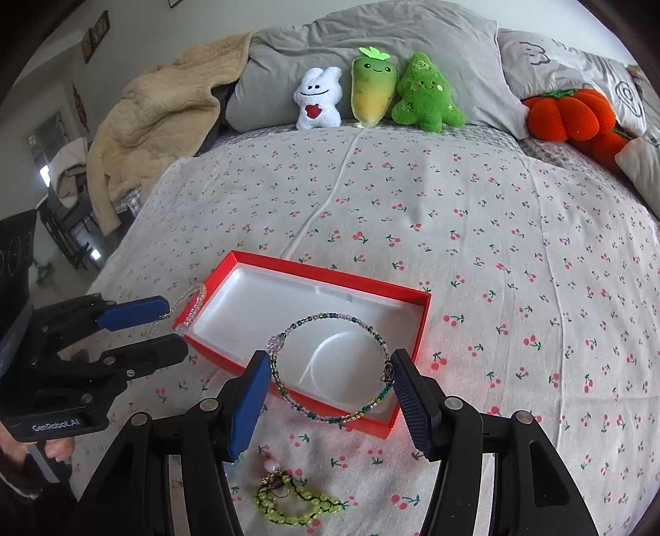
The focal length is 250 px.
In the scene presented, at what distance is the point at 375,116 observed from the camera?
1.537 feet

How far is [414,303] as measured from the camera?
170 millimetres

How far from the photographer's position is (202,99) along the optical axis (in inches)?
21.38

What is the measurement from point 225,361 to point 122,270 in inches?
14.88

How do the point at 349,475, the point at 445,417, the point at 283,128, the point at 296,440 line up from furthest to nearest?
the point at 283,128 → the point at 296,440 → the point at 349,475 → the point at 445,417

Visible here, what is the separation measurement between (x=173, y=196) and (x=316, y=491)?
64.8cm

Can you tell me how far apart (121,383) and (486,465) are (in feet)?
0.751

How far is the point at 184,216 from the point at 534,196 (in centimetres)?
58.6

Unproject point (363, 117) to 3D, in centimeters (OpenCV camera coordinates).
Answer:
(7.3, -38.7, 47.2)

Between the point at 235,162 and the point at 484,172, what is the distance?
445 mm

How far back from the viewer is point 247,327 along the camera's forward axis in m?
0.190

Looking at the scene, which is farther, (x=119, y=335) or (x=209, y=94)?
(x=209, y=94)

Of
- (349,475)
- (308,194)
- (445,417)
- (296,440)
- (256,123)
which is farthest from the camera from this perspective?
(256,123)

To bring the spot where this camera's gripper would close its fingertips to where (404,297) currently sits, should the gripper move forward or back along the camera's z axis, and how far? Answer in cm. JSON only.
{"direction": "forward", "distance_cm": 4.1}

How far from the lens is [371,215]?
289mm

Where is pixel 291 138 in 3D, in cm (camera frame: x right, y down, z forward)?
(-7.6, -28.6, 41.5)

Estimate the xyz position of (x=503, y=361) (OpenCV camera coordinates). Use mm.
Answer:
(139, 58, 166)

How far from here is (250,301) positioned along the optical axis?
0.206m

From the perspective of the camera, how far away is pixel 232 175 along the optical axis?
42.7 cm

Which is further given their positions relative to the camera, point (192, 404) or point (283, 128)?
point (283, 128)

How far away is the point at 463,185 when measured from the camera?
0.940 feet

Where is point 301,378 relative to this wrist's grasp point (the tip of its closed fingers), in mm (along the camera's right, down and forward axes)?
(-21, 22, 31)

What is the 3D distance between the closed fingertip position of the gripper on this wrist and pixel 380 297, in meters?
0.069

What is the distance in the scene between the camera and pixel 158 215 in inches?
19.41

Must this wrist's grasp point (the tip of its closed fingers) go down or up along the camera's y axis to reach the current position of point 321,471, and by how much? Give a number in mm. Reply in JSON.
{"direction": "down", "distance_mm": 89}

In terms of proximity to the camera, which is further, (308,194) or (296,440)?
(308,194)

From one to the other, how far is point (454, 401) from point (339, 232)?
23.2 cm
